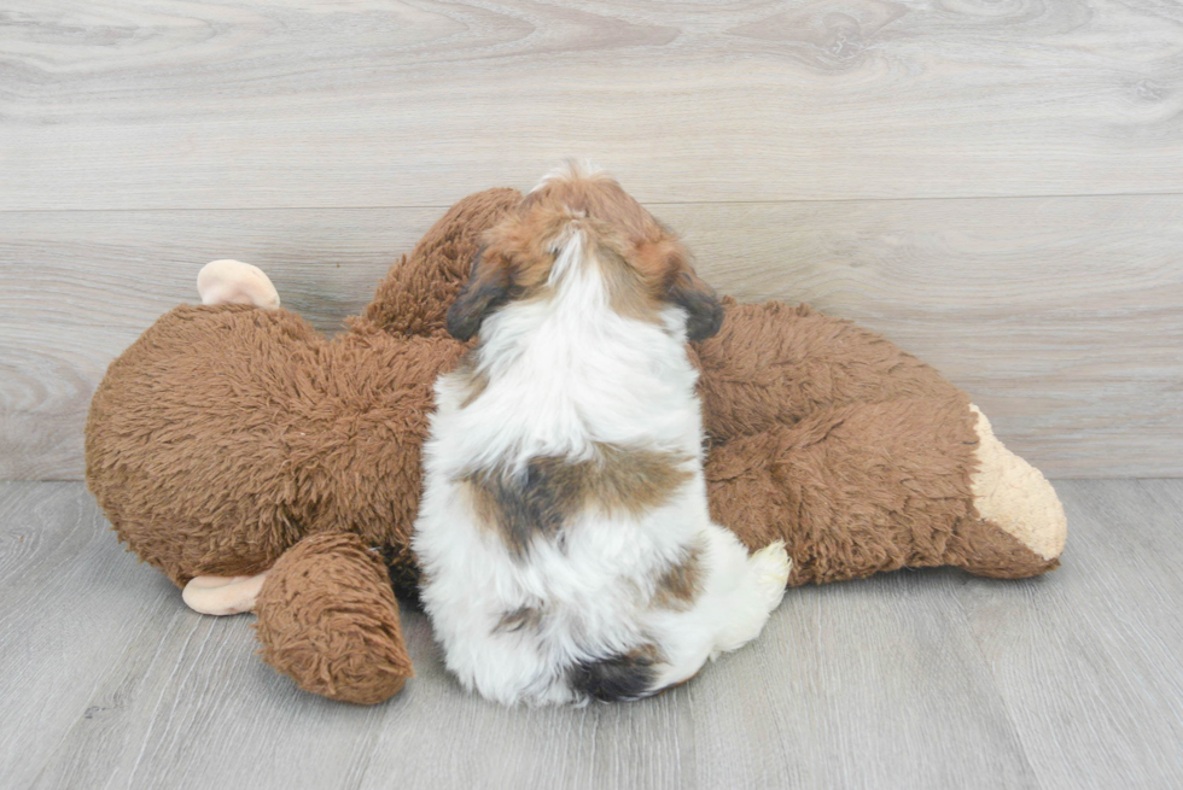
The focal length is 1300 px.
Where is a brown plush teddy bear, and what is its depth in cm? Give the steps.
Pixel: (354, 407)
Endpoints: (86, 443), (1049, 486)
Size in pixels = √((1049 − 86)² + (486 − 443)²) = 964 px
Actual size ≈ 48.0 cm
Distance = focal length × actual size ÷ size in pixels = 1300 × 48.0 ÷ 964 = 64.7 cm
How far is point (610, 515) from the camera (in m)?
0.55
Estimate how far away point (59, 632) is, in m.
0.65
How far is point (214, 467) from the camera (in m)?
0.62
